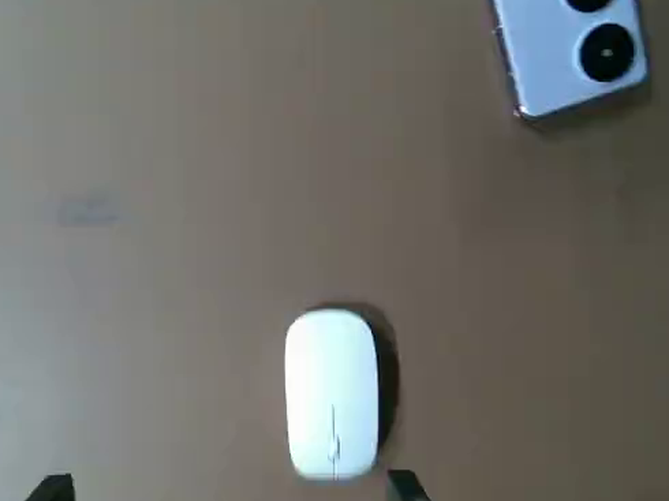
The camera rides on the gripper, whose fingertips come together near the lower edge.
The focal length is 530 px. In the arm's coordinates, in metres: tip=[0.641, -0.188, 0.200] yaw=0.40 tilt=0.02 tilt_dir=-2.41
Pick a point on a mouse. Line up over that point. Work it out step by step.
Mouse: at (333, 393)
Spot straight below the gripper: (257, 338)
Error right in the picture ≈ 0.048 m
Error up in the picture ≈ -0.031 m
Picture right, in the arm's axes = (cos(yaw), sin(yaw)) = (cos(0.40), sin(0.40)) = (0.921, 0.389)
Picture up, in the arm's axes = (-sin(yaw), cos(yaw)) = (-0.389, 0.921)
Move = error right * picture right + error up * picture up = 0.048 * (0.921, 0.389) + (-0.031) * (-0.389, 0.921) = (0.056, -0.010) m
Target = tip + move = (0.641, -0.188) + (0.056, -0.010) = (0.697, -0.198) m
Length of the move = sqrt(0.056^2 + (-0.010)^2) = 0.057 m
Lined up to begin with (within 0.02 m)? 0.057 >= 0.02, so no
